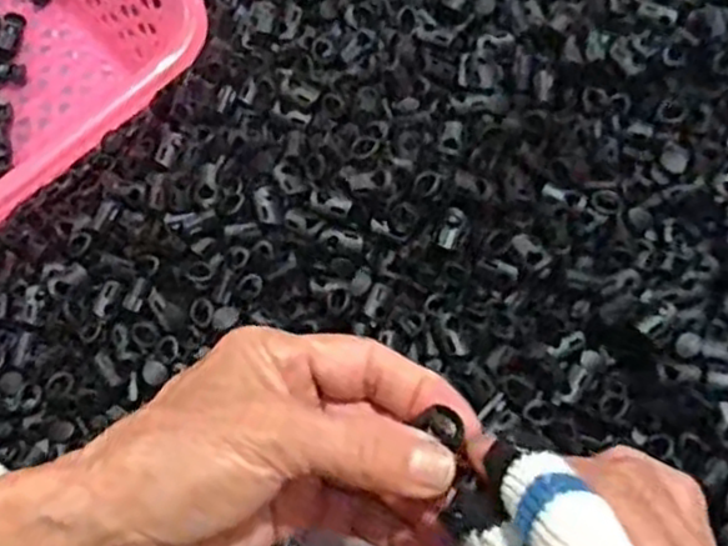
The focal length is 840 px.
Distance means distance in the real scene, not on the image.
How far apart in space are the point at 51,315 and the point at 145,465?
168 mm

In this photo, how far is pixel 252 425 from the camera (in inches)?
9.72

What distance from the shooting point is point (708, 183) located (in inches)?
17.39

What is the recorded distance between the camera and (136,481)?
0.241 metres

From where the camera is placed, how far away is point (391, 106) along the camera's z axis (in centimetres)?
41.9

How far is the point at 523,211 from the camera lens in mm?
410

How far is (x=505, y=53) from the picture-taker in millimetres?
434

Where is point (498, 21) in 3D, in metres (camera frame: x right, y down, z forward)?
(0.066, -0.130, 0.441)

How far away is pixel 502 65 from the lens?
0.432m

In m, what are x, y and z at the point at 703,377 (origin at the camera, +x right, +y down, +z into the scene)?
(0.142, 0.043, 0.411)

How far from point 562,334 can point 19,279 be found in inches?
10.21

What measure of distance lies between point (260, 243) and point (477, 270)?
0.102m

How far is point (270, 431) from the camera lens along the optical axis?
0.804 feet

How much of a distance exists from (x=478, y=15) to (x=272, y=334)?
0.775ft

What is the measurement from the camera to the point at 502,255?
1.347 feet

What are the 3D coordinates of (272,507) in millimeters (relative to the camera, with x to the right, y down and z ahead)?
(-33, 78, 293)
